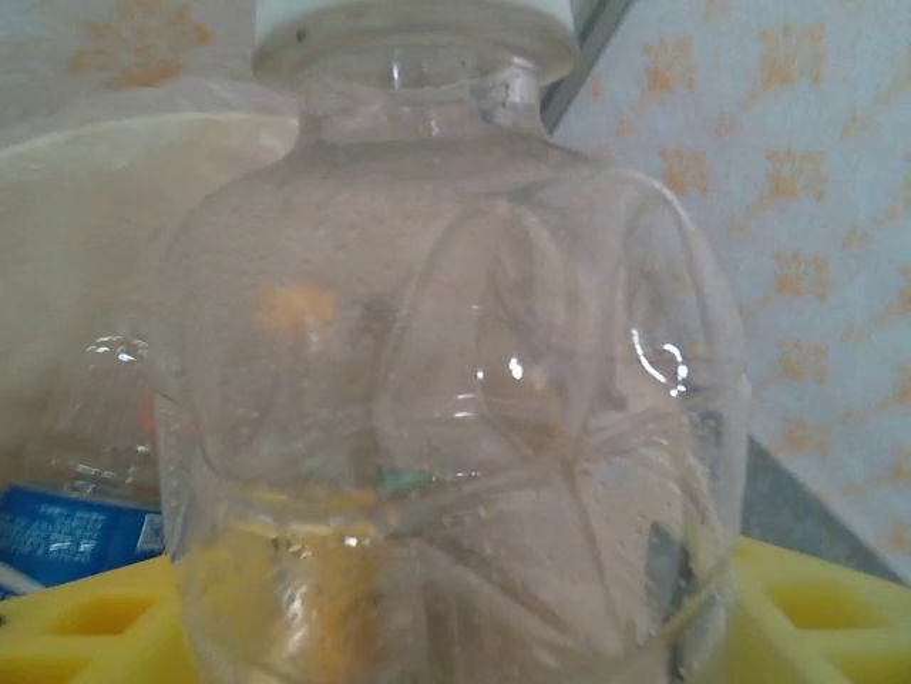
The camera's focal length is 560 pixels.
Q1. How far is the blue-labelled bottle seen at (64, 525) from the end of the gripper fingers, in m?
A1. 0.165

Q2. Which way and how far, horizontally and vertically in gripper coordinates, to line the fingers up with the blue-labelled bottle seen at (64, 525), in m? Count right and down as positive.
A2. (-0.133, 0.066)

